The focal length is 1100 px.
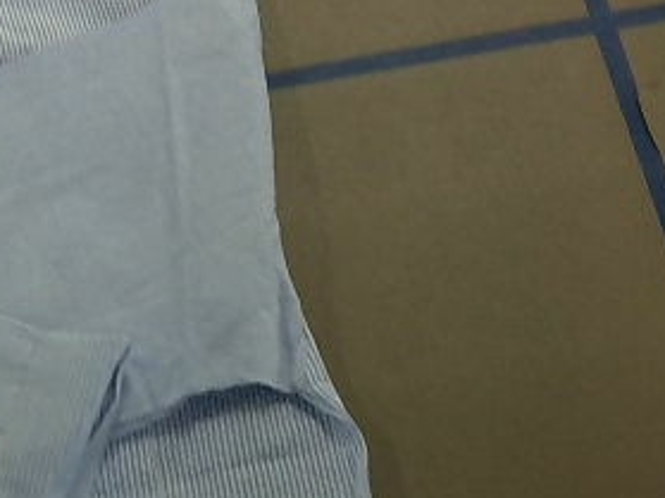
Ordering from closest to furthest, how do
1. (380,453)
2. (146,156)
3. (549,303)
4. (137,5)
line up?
(380,453)
(549,303)
(146,156)
(137,5)

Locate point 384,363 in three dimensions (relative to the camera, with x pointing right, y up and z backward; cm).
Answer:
(2.1, -4.7, -45.2)

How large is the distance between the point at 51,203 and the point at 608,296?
24.0cm

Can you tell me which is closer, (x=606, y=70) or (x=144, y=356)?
(x=144, y=356)

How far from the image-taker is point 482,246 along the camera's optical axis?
1.566 feet

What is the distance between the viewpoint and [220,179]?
48.7 cm

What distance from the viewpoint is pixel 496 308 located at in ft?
1.519

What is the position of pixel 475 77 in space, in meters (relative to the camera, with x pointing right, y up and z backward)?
(0.064, 0.077, -0.520)

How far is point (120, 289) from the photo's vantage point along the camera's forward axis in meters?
0.464

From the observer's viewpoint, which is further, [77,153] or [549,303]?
[77,153]

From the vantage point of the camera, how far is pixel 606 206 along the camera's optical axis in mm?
486

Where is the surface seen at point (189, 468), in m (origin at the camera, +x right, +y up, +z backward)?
(-0.056, -0.086, -0.426)

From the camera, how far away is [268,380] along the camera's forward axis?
17.44 inches

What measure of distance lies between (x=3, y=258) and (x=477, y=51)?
0.235 meters

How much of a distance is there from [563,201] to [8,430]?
252mm

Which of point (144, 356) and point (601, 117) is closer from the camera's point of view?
point (144, 356)

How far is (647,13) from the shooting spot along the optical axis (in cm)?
53.6

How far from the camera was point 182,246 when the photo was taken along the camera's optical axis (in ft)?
1.548

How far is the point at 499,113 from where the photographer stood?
51.0 cm

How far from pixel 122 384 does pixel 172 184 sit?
3.79 inches

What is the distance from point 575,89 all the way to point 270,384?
196 millimetres

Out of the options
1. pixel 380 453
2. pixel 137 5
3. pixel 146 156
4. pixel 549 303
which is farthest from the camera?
pixel 137 5

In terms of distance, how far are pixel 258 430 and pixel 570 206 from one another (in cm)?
16.5
